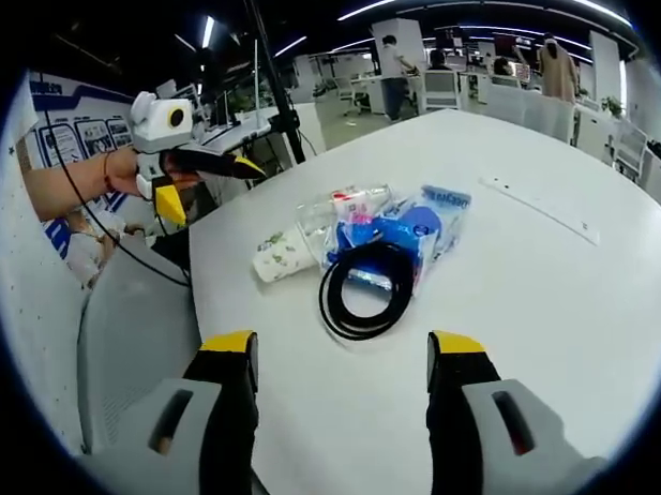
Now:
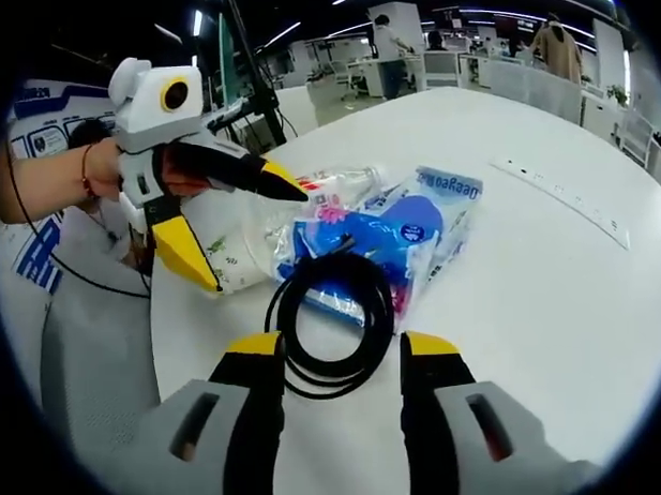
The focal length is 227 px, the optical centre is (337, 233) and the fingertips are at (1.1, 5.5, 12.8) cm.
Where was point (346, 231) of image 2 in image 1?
[375, 229]
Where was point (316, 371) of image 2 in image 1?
[355, 324]
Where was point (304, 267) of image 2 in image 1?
[346, 254]
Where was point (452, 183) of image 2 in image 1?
[448, 197]
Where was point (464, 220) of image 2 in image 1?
[457, 224]
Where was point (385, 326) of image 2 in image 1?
[406, 291]
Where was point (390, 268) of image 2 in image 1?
[409, 250]
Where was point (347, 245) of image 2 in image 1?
[378, 238]
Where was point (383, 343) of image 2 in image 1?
[404, 302]
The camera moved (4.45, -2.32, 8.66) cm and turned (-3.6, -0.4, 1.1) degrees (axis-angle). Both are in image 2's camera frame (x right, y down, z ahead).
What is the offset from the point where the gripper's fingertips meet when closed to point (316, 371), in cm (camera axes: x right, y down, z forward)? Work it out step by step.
In image 1: (355, 324)
Lens distortion: too large to triangulate
Estimated depth: about 15.4 cm
Right of the camera: about -1.6 cm
Down from the camera: about 10.9 cm
From the fingertips = (right, down, depth) - fingertips = (-1.6, 10.9, 15.4) - (1.1, 5.5, 12.8) = (-2.7, 5.4, 2.6) cm
Would the fingertips close on that exact spot? no
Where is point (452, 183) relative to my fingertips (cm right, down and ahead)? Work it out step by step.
In image 1: (448, 197)
Lens distortion: too large to triangulate
Estimated depth: about 24.9 cm
Right of the camera: about 14.2 cm
Down from the camera: about -6.1 cm
From the fingertips = (right, down, depth) - fingertips = (14.2, -6.1, 24.9) - (1.1, 5.5, 12.8) = (13.1, -11.6, 12.1) cm
Would the fingertips close on that exact spot? no
